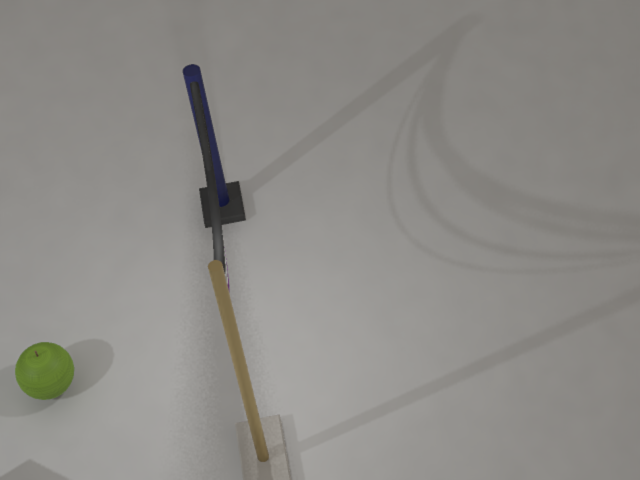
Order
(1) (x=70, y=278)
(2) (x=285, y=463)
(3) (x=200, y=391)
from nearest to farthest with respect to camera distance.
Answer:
1. (2) (x=285, y=463)
2. (3) (x=200, y=391)
3. (1) (x=70, y=278)

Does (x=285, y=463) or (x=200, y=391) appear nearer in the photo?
(x=285, y=463)

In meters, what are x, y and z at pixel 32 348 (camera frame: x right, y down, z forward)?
(-0.364, 0.138, 1.536)

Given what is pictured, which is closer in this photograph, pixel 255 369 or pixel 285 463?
pixel 285 463

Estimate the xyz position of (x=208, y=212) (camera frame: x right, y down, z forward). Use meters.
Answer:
(-0.159, -0.039, 1.723)

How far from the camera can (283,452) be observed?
4.810 ft

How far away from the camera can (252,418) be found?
1382 millimetres

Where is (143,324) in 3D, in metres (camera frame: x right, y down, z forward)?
(-0.237, 0.113, 1.626)

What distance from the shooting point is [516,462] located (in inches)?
56.94

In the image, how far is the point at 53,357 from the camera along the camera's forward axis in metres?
1.526

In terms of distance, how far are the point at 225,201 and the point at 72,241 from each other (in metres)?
0.227

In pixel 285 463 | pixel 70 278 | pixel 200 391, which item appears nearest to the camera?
pixel 285 463

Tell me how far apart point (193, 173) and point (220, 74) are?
213mm

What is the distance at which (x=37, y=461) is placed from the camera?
1.506 meters

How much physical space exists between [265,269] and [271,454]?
0.977 feet

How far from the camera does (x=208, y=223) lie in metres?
1.715

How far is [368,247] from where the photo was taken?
167.5 cm

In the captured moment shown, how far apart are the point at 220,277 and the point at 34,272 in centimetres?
60.2

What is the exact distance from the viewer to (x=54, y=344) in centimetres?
154.7

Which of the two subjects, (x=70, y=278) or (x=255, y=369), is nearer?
(x=255, y=369)

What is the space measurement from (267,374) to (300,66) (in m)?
0.578

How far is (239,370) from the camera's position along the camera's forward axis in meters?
1.305

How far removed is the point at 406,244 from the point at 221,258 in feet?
1.516
